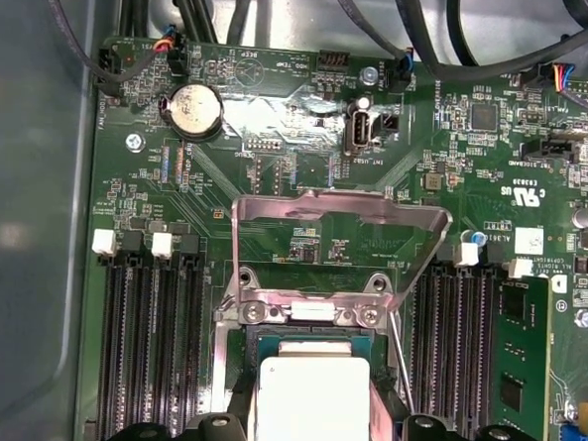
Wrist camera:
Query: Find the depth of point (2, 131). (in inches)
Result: 4.1in.
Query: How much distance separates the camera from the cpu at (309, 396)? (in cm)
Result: 14.1cm.
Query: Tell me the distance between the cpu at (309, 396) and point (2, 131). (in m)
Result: 0.128m.
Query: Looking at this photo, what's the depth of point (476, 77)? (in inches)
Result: 6.5in.
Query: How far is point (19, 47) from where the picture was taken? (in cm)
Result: 11.1cm.
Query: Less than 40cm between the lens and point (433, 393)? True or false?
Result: True.
